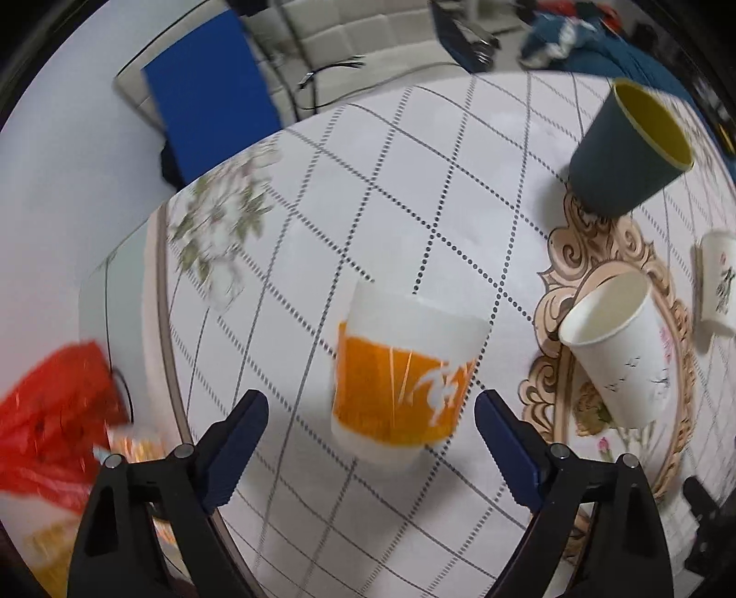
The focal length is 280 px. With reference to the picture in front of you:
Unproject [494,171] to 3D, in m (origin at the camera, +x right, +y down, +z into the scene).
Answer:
(0.104, -0.117, 0.199)

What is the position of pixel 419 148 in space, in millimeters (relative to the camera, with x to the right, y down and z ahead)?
(43, -142, 214)

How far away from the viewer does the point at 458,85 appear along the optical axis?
0.212 meters

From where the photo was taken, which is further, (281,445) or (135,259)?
(135,259)

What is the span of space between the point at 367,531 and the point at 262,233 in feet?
0.935

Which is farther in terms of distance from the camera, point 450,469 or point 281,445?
point 281,445

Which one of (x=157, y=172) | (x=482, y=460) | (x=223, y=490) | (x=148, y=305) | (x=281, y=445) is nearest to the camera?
(x=223, y=490)

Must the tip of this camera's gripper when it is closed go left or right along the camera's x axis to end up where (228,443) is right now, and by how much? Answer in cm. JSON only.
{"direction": "left", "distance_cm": 4.3}

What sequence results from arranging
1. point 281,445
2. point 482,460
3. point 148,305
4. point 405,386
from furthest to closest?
point 148,305, point 281,445, point 482,460, point 405,386

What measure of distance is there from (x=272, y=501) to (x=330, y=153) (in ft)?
1.095

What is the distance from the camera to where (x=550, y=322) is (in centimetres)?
18.1

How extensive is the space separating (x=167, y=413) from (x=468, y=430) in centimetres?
31.3

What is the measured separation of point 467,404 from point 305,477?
0.490 feet

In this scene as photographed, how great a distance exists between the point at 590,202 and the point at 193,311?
0.378 metres

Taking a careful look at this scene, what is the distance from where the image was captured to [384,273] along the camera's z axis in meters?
0.210

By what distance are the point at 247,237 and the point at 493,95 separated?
28.7 centimetres

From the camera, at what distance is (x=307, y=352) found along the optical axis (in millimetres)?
217

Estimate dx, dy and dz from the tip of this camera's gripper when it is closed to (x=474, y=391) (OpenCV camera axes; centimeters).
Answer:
(7.5, 2.3, 5.8)

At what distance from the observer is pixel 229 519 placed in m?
0.221

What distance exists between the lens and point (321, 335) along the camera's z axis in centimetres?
21.6

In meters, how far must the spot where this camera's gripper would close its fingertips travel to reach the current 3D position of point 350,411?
0.022

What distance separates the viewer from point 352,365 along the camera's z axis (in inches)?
5.40

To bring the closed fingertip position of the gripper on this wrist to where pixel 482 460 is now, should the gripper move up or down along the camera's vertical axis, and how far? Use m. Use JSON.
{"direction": "down", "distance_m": 0.080}

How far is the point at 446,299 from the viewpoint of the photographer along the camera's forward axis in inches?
7.84

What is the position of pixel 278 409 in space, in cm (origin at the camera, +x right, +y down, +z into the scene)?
(-7.8, 8.3, 21.8)

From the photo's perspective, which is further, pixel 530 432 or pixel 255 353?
pixel 255 353

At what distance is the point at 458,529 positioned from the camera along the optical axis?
17.7 cm
